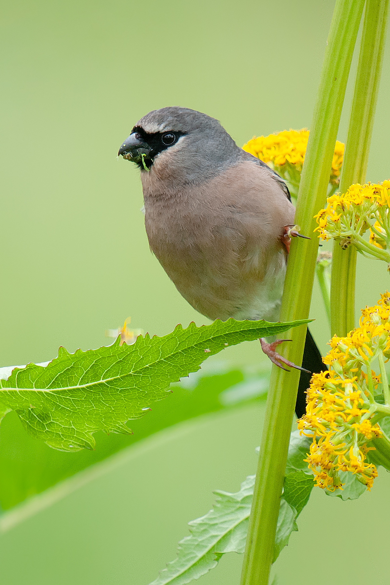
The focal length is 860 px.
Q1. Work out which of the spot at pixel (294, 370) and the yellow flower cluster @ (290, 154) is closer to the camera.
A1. The spot at pixel (294, 370).

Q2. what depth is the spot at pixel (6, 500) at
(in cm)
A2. 28.2 cm.

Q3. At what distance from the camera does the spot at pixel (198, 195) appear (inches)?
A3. 13.9 in.

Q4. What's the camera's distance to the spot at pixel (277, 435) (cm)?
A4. 24.8 cm.

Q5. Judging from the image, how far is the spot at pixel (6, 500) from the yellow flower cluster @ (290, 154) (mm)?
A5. 153 mm.

